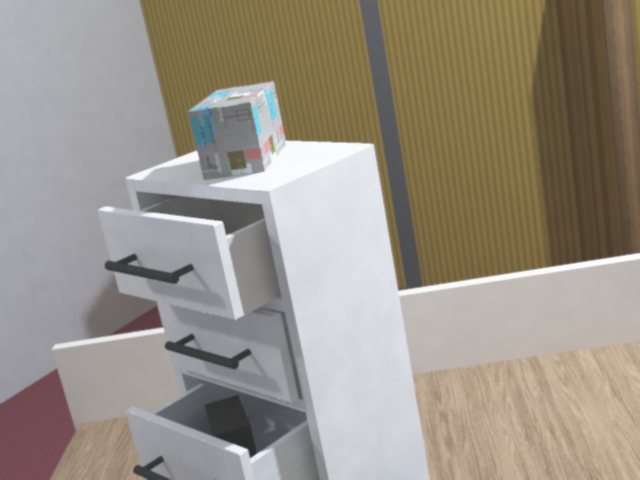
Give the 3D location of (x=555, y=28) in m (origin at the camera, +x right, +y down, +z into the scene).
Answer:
(0.857, -0.770, 3.432)

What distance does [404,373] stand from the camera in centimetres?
114.6

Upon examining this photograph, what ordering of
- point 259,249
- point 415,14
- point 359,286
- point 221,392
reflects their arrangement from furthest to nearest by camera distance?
1. point 415,14
2. point 221,392
3. point 359,286
4. point 259,249

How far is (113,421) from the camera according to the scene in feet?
5.43

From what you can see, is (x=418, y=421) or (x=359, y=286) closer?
(x=359, y=286)

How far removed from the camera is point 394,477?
115.1cm

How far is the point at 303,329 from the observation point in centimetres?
101.3

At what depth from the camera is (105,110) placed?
4265mm

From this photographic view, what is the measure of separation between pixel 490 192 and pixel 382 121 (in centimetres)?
159.6

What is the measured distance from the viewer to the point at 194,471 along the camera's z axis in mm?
1075

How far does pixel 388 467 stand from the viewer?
1141mm

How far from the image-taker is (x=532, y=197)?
12.222 ft

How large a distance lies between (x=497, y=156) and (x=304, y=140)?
35.97 inches

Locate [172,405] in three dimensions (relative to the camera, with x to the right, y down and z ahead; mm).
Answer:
(-184, 207, 1179)

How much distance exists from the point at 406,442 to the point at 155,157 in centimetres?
355.7

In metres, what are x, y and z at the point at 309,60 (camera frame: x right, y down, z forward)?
(-0.045, -0.770, 4.045)

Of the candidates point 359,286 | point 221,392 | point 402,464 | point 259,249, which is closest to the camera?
point 259,249

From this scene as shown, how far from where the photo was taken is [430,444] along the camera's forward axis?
4.592 feet

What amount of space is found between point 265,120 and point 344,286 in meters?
0.21

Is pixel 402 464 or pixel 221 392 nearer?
pixel 402 464

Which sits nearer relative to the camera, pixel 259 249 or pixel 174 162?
pixel 259 249

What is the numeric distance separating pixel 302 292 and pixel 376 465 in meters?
0.26

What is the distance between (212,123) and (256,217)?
0.564 ft
